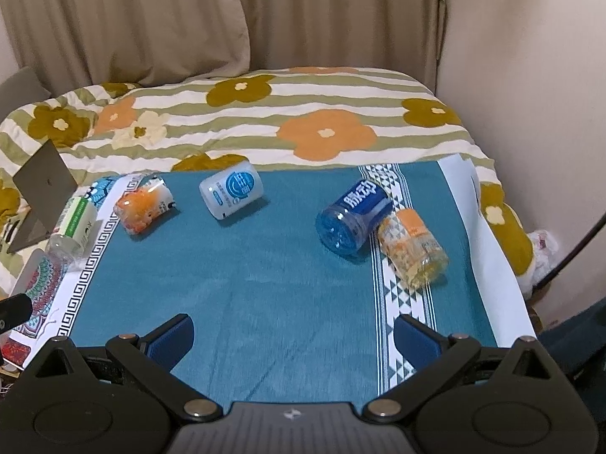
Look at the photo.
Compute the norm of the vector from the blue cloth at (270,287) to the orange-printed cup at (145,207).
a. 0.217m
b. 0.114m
a
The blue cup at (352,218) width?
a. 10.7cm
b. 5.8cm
b
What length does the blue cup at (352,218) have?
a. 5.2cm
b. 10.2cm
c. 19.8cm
b
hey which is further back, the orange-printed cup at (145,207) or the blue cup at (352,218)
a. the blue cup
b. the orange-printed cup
b
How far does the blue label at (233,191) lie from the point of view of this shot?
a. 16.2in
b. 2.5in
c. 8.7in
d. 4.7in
a
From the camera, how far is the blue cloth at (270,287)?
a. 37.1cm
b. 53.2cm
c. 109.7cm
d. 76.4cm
a
